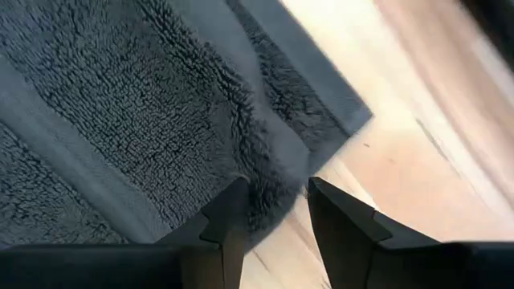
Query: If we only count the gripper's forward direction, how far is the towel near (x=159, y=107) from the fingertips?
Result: 1.4 centimeters
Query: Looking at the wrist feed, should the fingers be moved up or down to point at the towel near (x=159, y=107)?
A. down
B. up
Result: B
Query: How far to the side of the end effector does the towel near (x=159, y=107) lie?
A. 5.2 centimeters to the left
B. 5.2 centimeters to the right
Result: A
